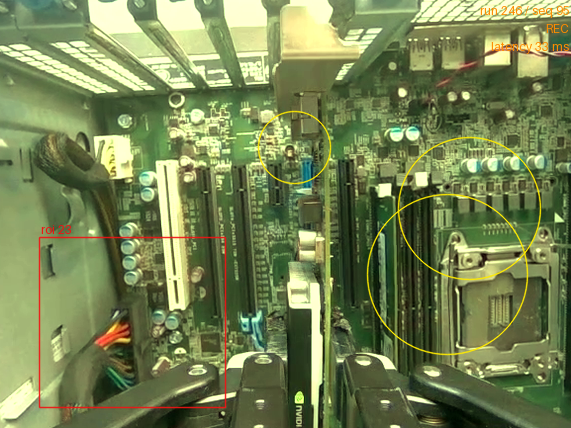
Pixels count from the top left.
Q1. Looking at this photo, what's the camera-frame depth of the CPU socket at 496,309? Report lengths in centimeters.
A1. 24.3cm

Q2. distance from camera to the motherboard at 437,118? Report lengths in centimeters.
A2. 23.0cm

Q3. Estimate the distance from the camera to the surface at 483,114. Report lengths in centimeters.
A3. 23.1cm

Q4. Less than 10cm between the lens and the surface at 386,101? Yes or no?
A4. no

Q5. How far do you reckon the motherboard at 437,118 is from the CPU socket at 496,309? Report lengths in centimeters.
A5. 12.5cm

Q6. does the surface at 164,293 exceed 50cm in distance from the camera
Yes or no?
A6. no

